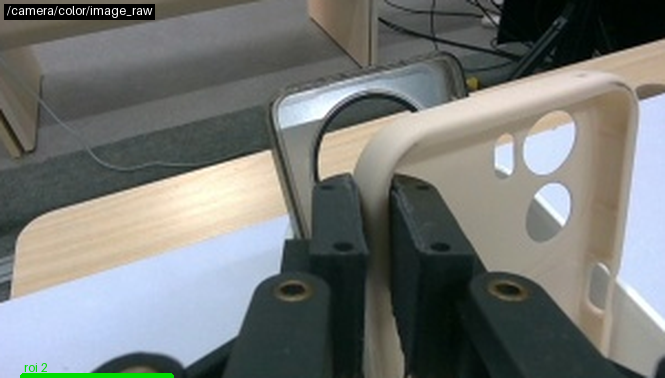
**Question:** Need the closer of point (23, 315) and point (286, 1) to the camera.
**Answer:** point (23, 315)

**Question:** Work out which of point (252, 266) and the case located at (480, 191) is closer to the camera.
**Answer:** the case located at (480, 191)

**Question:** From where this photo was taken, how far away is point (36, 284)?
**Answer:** 30.6 cm

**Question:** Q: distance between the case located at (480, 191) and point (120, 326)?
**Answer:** 20.8 cm

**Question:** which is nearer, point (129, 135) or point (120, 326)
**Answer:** point (120, 326)

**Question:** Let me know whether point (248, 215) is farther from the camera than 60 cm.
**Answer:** no

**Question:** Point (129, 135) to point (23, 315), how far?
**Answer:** 142.8 cm

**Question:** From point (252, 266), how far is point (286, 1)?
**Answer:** 230.1 cm

